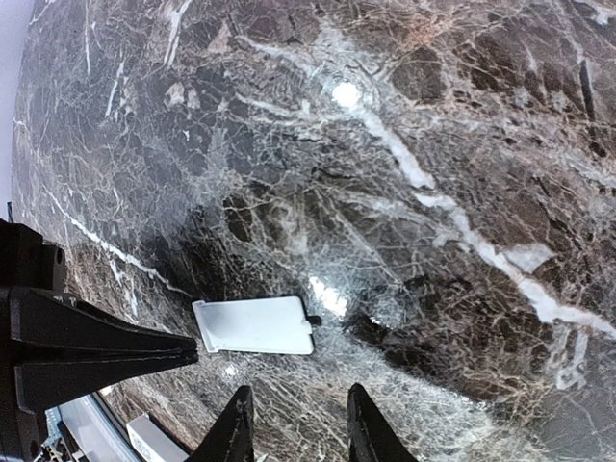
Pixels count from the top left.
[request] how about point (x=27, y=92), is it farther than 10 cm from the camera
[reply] yes
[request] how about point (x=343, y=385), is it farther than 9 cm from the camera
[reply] yes
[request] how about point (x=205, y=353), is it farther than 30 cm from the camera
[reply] no
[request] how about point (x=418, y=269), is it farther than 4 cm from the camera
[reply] yes
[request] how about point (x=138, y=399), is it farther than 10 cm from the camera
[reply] yes
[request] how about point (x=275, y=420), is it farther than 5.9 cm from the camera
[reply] yes
